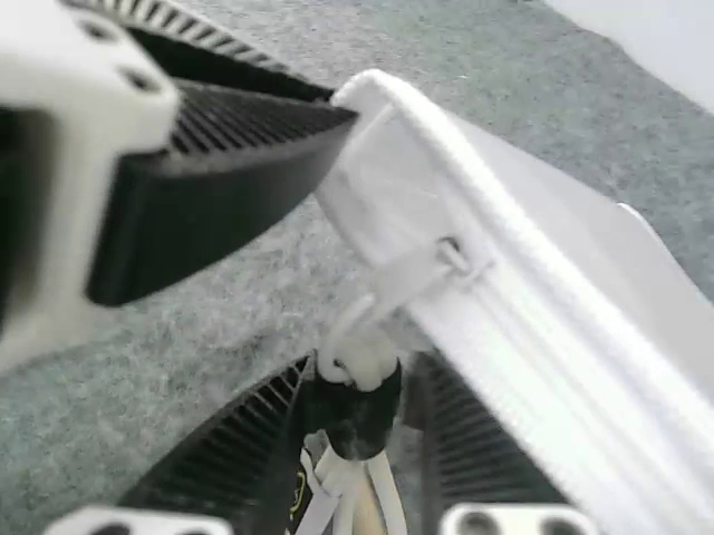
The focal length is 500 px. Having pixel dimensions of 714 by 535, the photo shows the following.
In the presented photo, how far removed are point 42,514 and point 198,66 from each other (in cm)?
15.5

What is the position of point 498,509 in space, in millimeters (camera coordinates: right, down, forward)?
(20, 36, 76)

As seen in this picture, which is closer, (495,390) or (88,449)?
(495,390)

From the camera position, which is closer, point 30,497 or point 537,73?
point 30,497

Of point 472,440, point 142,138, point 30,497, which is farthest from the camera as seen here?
point 30,497

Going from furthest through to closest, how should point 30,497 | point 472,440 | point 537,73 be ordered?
point 537,73
point 30,497
point 472,440

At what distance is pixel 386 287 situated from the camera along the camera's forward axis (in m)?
0.12

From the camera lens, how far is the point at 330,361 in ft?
0.40

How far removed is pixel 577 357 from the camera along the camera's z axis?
94 millimetres

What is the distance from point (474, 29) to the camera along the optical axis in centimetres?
36.5

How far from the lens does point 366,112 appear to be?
0.12 meters

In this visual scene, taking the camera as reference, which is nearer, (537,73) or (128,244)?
(128,244)

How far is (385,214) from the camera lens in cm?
11.6

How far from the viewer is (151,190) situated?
6.5cm

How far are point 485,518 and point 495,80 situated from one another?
12.43 inches

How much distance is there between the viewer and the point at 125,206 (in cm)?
6.5

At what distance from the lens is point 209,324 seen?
0.21 metres

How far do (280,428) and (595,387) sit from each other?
0.202 ft

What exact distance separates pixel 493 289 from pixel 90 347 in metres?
0.17

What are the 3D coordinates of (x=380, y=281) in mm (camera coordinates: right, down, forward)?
(3, 3, 116)

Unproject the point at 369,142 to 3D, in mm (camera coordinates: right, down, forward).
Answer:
(1, -29, 117)

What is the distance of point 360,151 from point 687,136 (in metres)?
0.30

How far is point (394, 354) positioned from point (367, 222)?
3.2cm
